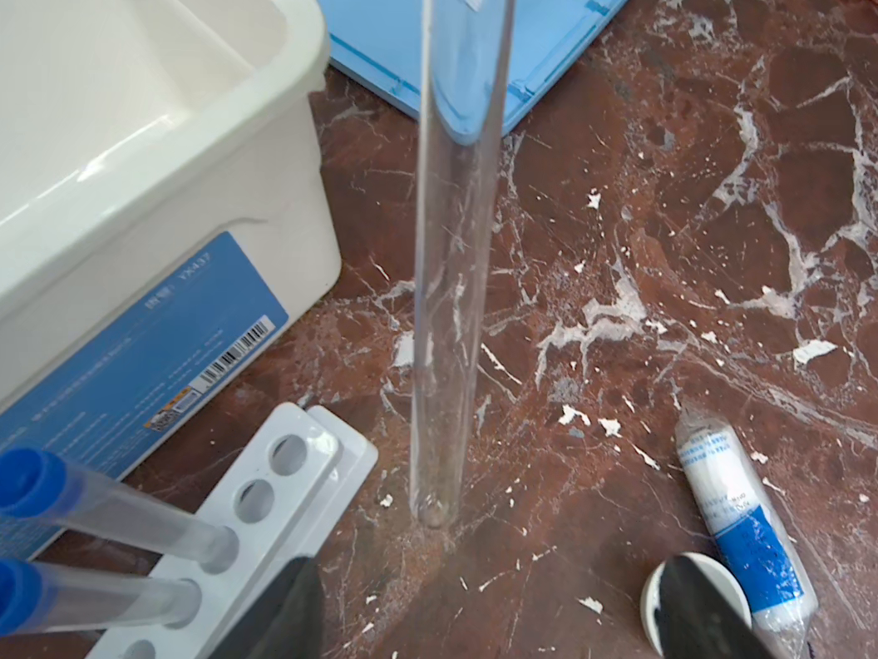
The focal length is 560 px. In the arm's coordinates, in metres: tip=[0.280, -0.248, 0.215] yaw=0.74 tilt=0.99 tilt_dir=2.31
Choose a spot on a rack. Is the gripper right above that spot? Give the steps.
Rack: pixel (318, 455)
Going straight down, the gripper lands at: (482, 607)
Error right in the picture ~ -0.075 m
Error up in the picture ~ 0.057 m
Picture right, in the arm's axes = (cos(yaw), sin(yaw)) = (cos(0.74), sin(0.74)) = (0.738, 0.674)
Picture up, in the arm's axes = (-sin(yaw), cos(yaw)) = (-0.674, 0.738)
Move = error right * picture right + error up * picture up = -0.075 * (0.738, 0.674) + 0.057 * (-0.674, 0.738) = (-0.094, -0.008) m
New position = tip + move = (0.280, -0.248) + (-0.094, -0.008) = (0.186, -0.256) m
Length of the move = sqrt((-0.094)**2 + (-0.008)**2) = 0.094 m
Lined up (within 0.02 m)? 0.094 >= 0.02, so no
